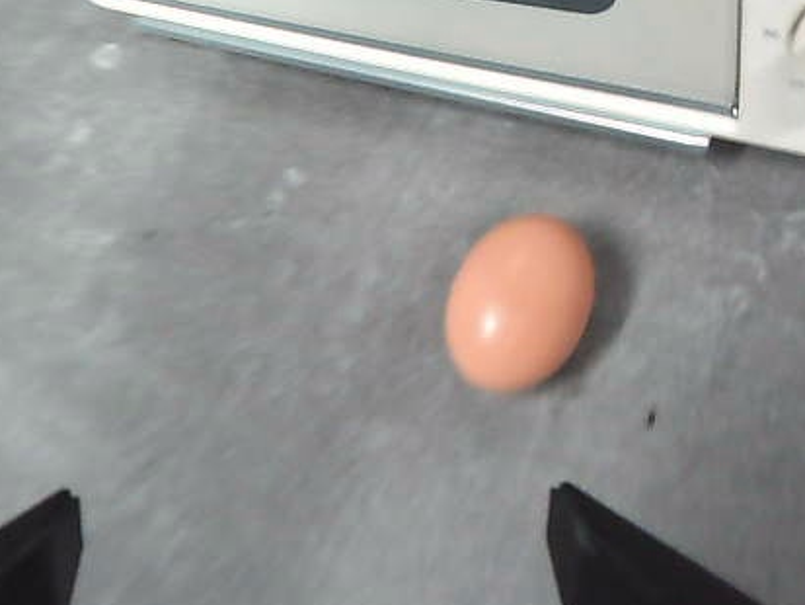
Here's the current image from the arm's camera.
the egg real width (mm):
44
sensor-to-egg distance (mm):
266
